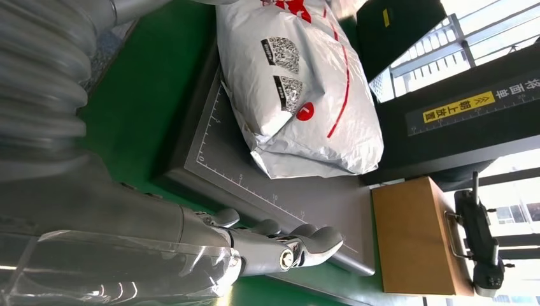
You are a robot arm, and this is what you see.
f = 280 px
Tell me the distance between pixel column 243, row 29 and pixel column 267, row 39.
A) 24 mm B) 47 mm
A
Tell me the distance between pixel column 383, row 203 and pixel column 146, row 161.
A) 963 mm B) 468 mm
B
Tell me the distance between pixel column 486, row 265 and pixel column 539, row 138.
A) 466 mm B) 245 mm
B
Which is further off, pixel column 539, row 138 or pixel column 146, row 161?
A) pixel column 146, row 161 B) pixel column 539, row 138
B
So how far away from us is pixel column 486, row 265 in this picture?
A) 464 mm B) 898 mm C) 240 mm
A
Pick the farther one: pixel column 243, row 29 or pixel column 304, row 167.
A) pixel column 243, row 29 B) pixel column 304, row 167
B
